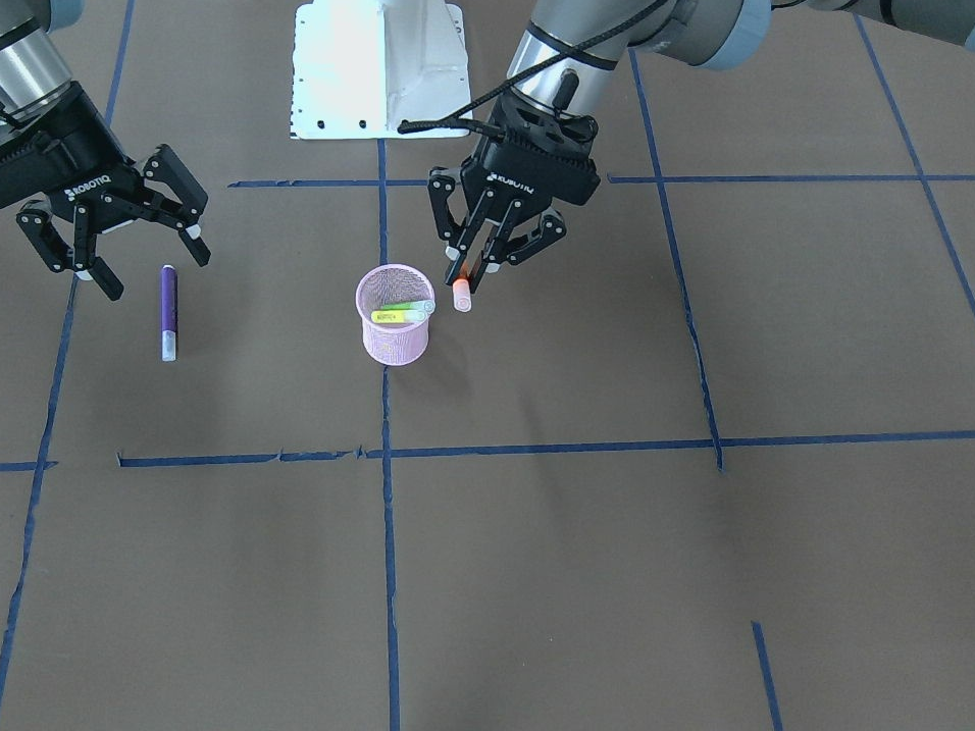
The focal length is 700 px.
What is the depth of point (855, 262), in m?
0.973
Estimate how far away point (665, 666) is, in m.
0.753
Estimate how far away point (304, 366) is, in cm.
87.8
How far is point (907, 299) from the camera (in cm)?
96.1
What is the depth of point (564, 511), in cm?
81.4
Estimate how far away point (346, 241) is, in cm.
95.6
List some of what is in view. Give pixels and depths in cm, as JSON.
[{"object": "purple highlighter pen", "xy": [169, 299], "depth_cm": 89.6}]
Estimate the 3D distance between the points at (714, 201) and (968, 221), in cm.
36.9
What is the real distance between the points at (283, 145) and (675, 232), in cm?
57.2
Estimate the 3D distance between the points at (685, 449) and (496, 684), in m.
0.354
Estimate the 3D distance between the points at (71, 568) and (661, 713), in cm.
64.6
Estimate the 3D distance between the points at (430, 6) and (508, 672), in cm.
85.7
